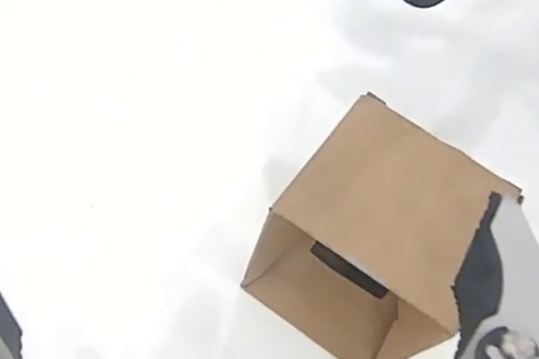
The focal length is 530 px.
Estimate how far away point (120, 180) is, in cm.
28.9
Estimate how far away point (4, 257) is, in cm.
25.6
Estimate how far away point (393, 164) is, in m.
0.212
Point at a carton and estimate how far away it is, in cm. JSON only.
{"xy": [384, 245], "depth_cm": 19.4}
